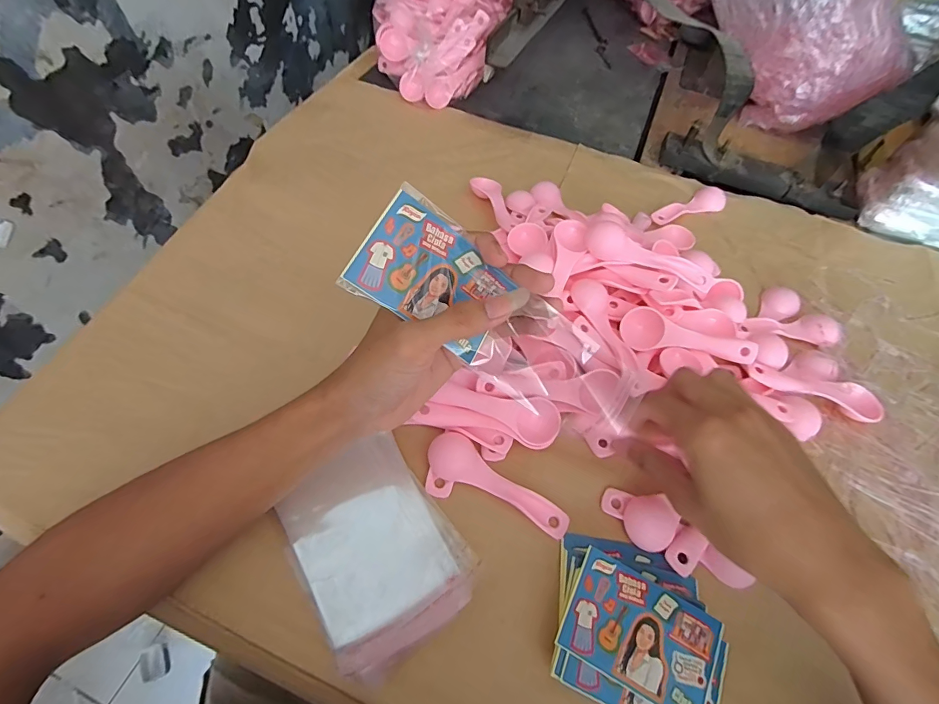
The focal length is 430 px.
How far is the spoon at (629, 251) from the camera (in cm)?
36.5
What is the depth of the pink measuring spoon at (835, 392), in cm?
36.0
